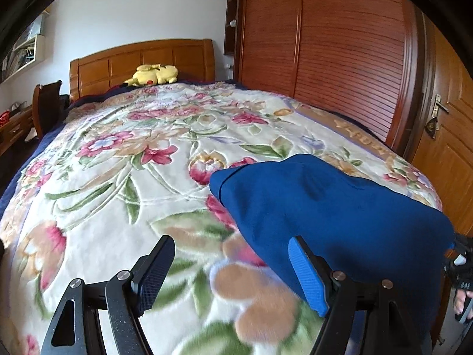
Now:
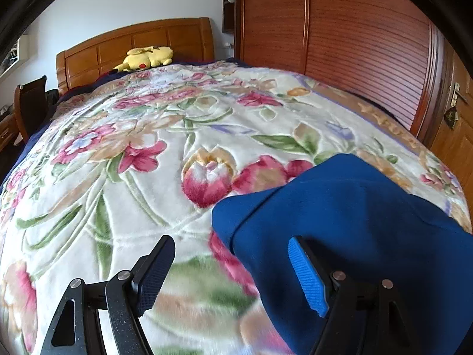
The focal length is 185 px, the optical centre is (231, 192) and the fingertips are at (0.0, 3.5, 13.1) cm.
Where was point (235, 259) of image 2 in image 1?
[223, 210]
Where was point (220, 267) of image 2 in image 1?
[212, 214]
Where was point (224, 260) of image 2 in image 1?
[214, 211]
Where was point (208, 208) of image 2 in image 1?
[206, 185]
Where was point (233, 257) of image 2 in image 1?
[221, 207]
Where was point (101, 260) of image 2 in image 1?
[131, 213]
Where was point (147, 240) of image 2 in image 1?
[165, 201]
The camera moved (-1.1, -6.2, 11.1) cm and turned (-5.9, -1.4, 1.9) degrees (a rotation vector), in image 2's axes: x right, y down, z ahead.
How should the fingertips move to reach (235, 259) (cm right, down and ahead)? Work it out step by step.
Match in image 1: (223, 210)
Lens distortion: small
Without the rotation = (223, 210) rotated by (5.9, 1.4, -1.9) degrees = (228, 191)
Shift in y = 191 - 259 = -68 px
Pixels from centre = 191 - 192 = -1 px
Depth = (focal length * move down - pixels from centre * move ahead) / shift = (185 * (-6.2) - (-1) * 11.1) / (-68) = (-1147 - (-11.1)) / (-68) = -1135.9 / (-68) = 16.7 cm
Right of the camera ~ 0.5 cm
Down from the camera ~ 6.4 cm
Offset = (right, down, depth) - fingertips = (0.5, 6.4, 16.7) - (0.0, 3.5, 13.1) = (0.5, 2.9, 3.6) cm
Between the fingers? no
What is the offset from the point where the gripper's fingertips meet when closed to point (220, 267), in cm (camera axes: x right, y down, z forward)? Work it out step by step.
Match in image 1: (212, 214)
Lens distortion: small
Without the rotation = (212, 214) rotated by (5.9, 1.4, -1.9) degrees = (217, 195)
Shift in y = 195 - 267 = -72 px
Pixels from centre = 195 - 192 = 3 px
Depth = (focal length * move down - pixels from centre * move ahead) / shift = (185 * (-6.2) - 3 * 11.1) / (-72) = (-1147 - 33.3) / (-72) = -1180.3 / (-72) = 16.4 cm
Right of the camera ~ -1.0 cm
Down from the camera ~ 7.1 cm
Offset = (right, down, depth) - fingertips = (-1.0, 7.1, 16.4) - (0.0, 3.5, 13.1) = (-1.0, 3.6, 3.3) cm
Between the fingers? no
